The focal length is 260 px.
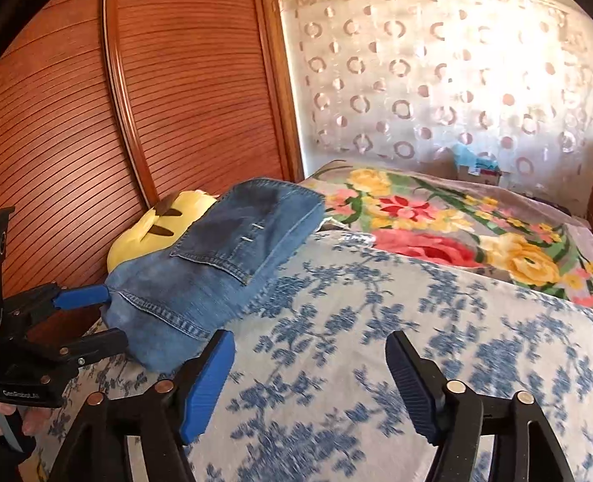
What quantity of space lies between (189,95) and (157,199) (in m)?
0.346

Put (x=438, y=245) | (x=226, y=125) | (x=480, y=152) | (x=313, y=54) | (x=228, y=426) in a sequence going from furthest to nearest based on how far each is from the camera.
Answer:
(x=313, y=54), (x=480, y=152), (x=226, y=125), (x=438, y=245), (x=228, y=426)

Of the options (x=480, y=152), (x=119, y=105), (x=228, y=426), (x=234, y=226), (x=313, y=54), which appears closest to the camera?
(x=228, y=426)

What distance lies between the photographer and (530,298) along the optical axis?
0.586 feet

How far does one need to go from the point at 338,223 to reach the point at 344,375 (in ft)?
2.118

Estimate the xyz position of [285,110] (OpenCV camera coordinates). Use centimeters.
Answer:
(-5.6, -59.6, 107.9)

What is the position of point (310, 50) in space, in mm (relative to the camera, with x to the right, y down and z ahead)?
(78, -1430, 1565)

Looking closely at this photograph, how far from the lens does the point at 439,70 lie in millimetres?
1226

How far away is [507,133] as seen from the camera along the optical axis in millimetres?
1181

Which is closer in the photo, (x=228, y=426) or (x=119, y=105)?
(x=228, y=426)

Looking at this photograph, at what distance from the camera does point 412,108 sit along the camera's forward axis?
147.2 centimetres

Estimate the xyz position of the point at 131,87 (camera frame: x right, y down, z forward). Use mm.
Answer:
(-453, -434, 516)

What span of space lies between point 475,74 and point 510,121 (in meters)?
0.380

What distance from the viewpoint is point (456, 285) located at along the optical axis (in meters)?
0.219

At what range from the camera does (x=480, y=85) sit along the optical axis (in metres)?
1.129

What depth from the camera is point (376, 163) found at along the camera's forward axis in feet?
6.019

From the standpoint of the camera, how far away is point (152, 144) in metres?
0.633

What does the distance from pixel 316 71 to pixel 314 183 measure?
116.1 cm

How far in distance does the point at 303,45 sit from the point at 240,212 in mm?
1942

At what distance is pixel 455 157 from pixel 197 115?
1.537 m

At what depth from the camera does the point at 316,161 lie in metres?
2.089

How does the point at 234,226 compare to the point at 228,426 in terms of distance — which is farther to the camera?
the point at 234,226

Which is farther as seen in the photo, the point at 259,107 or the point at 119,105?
the point at 259,107
